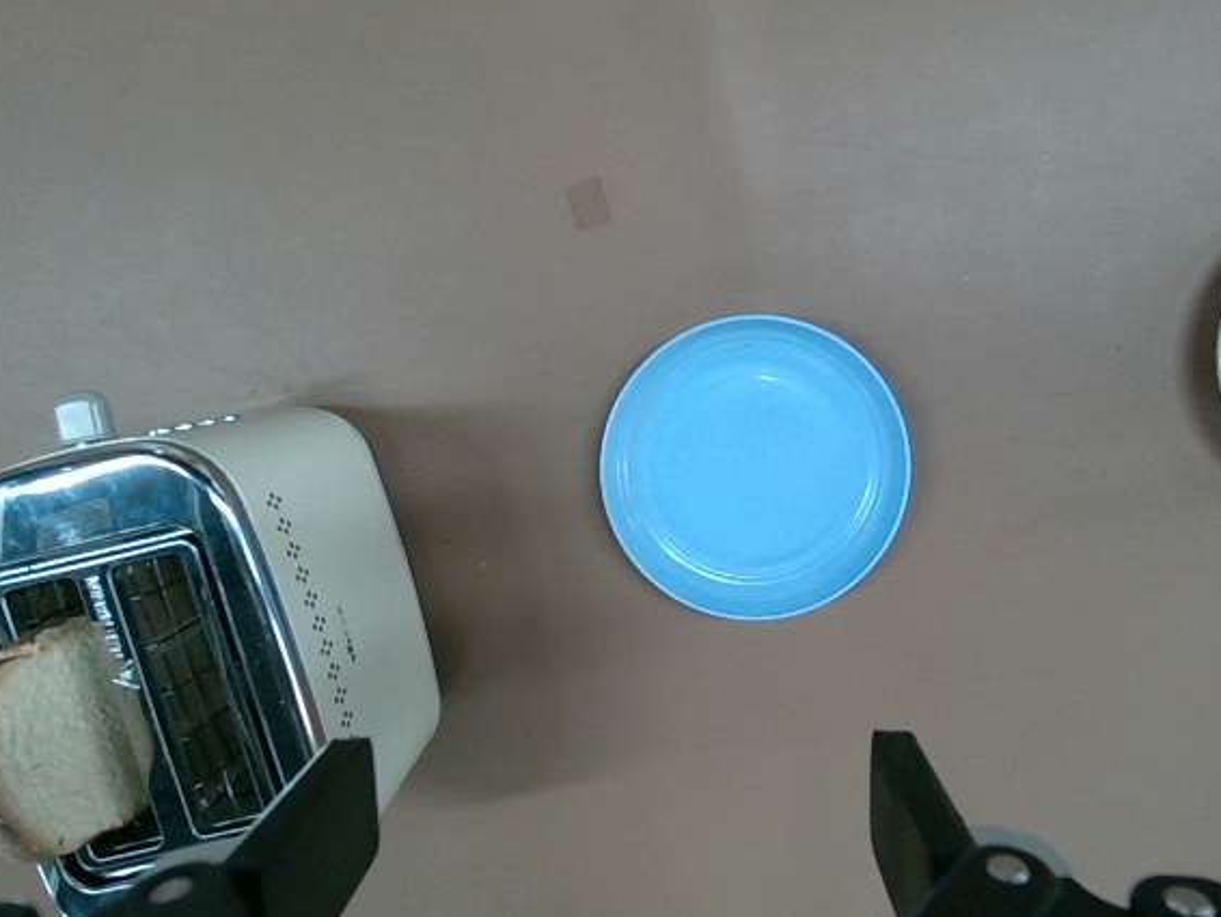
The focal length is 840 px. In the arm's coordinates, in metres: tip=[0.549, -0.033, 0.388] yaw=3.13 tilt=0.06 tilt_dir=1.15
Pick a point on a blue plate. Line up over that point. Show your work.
Blue plate: pixel (753, 460)
Where the gripper would land: (680, 447)
Offset right in the image ≈ 0.048 m
Offset up in the image ≈ -0.010 m
Image right, in the arm's axes = (cos(yaw), sin(yaw)) = (cos(3.13), sin(3.13)) = (-1.000, 0.012)
Image up, in the arm's axes = (-sin(yaw), cos(yaw)) = (-0.012, -1.000)
Move = offset right · image right + offset up · image up = 0.048 · (-1.000, 0.012) + (-0.010) · (-0.012, -1.000) = (-0.048, 0.011) m
Target = tip + move = (0.549, -0.033) + (-0.048, 0.011) = (0.501, -0.022) m
Distance to move = √((-0.048)² + 0.011²) = 0.049 m
Already lined up (within 0.02 m)? 0.049 ≥ 0.02, so no
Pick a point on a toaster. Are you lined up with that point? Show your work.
Toaster: pixel (231, 555)
Where the gripper would land: (680, 447)
Offset right in the image ≈ -0.202 m
Offset up in the image ≈ -0.019 m
Image right, in the arm's axes = (cos(yaw), sin(yaw)) = (cos(3.13), sin(3.13)) = (-1.000, 0.012)
Image up, in the arm's axes = (-sin(yaw), cos(yaw)) = (-0.012, -1.000)
Move = offset right · image right + offset up · image up = -0.202 · (-1.000, 0.012) + (-0.019) · (-0.012, -1.000) = (0.202, 0.017) m
Target = tip + move = (0.549, -0.033) + (0.202, 0.017) = (0.751, -0.016) m
Distance to move = √(0.202² + 0.017²) = 0.203 m
Lined up (within 0.02 m)? 0.203 ≥ 0.02, so no
